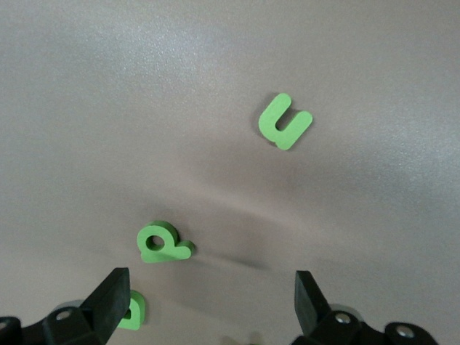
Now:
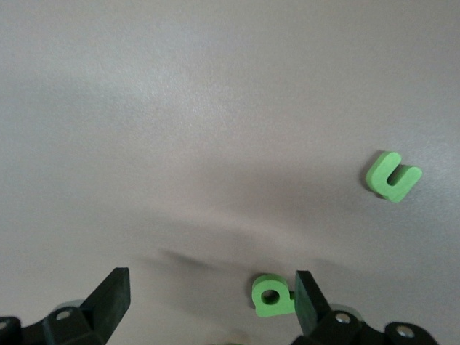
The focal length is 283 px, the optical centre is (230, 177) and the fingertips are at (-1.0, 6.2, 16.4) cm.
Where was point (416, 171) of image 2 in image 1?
[307, 116]
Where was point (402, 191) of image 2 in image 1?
[291, 137]
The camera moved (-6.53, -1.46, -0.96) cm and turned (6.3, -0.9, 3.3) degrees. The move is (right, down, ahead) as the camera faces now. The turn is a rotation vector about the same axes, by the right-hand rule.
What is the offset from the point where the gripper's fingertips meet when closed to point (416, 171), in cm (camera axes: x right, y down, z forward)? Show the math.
In image 1: (307, 116)
Lens distortion: small
Without the rotation = (307, 116) rotated by (-6.3, 0.9, -3.3) degrees = (308, 143)
Disparity in x = 308 - 416 = -108 px
Pixels from centre = 308 - 230 = 78 px
Depth = (focal length · move right - pixels from centre · move ahead) / disparity = (283 · (-6.53) - 78 · (-0.96)) / (-108) = (-1847.99 - (-74.88)) / (-108) = -1773.11 / (-108) = 16.4 cm
Right of the camera ≈ 10.9 cm
Down from the camera ≈ -0.3 cm
Offset = (right, down, depth) - fingertips = (10.9, -0.3, 16.4) - (-1.0, 6.2, 16.4) = (11.9, -6.5, 0.0) cm
Between the fingers? no
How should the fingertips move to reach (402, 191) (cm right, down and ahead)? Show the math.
In image 1: (291, 137)
Lens distortion: small
Without the rotation = (291, 137) rotated by (-6.3, 0.9, -3.3) degrees = (294, 165)
Disparity in x = 294 - 402 = -108 px
Pixels from centre = 294 - 230 = 64 px
Depth = (focal length · move right - pixels from centre · move ahead) / disparity = (283 · (-6.53) - 64 · (-0.96)) / (-108) = (-1847.99 - (-61.44)) / (-108) = -1786.55 / (-108) = 16.5 cm
Right of the camera = (x - centre x) · depth / focal length = (402 - 230) · 16.5 / 283 = 10.0 cm
Down from the camera = (y - centre y) · depth / focal length = (191 - 177) · 16.5 / 283 = 0.8 cm
Offset = (right, down, depth) - fingertips = (10.0, 0.8, 16.5) - (-1.0, 6.2, 16.4) = (11.0, -5.4, 0.1) cm
Between the fingers? no
